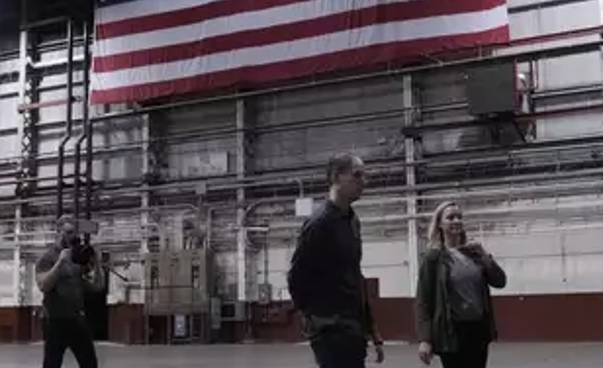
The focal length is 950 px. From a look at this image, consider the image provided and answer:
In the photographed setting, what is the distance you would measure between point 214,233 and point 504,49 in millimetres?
8519

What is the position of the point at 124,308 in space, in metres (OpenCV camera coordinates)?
(-4.85, 3.41, 25.81)

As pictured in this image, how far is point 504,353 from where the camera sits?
17548mm

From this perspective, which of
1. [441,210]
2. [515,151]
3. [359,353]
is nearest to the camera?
[359,353]

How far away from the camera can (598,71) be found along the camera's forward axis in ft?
72.0

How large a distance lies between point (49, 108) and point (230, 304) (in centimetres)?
859

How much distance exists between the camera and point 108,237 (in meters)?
26.1

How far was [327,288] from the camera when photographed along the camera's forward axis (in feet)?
16.1

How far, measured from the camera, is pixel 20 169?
27466mm

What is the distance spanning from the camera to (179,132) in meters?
26.0

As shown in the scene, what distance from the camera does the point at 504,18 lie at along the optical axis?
2108 centimetres

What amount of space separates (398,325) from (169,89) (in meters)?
8.12

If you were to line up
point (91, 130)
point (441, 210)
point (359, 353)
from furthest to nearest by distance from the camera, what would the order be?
point (91, 130)
point (441, 210)
point (359, 353)

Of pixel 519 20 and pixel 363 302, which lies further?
pixel 519 20

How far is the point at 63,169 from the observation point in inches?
1059

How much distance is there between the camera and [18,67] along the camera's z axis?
2853 centimetres

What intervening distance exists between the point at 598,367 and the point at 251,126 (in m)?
13.3

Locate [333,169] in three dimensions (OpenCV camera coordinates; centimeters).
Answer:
(16, -8, 498)

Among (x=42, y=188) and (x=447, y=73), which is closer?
(x=447, y=73)

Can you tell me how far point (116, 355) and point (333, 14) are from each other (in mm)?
9170

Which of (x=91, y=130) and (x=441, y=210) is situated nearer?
(x=441, y=210)

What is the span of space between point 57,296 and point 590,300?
52.0 feet

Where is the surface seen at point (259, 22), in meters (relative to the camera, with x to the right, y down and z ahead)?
(-1.03, -3.91, 23.02)
